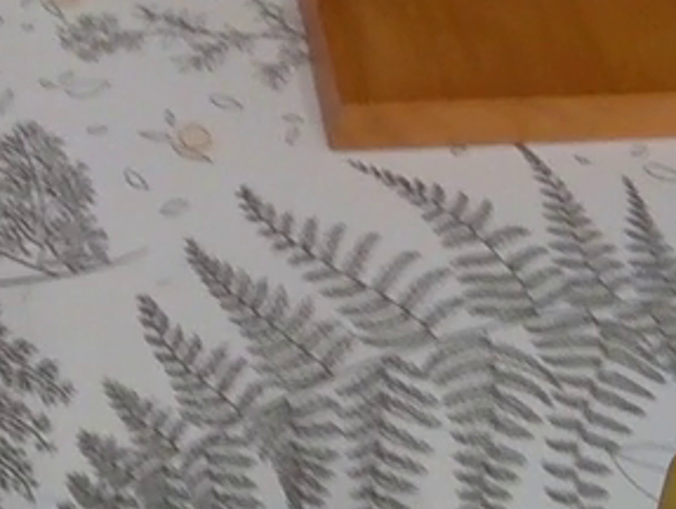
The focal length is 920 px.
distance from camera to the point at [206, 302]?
Estimated at 204 mm.
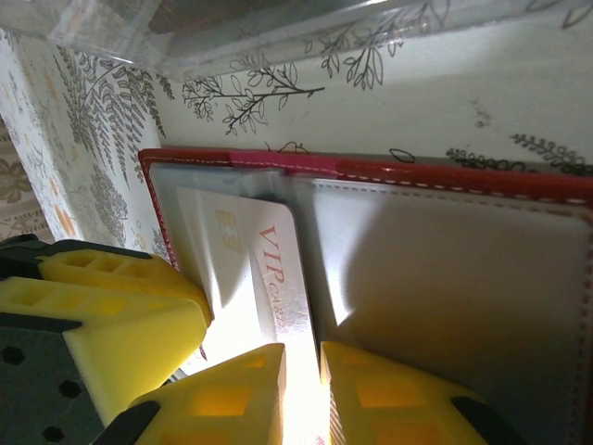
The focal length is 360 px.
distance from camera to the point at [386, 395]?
Estimated at 70 mm.
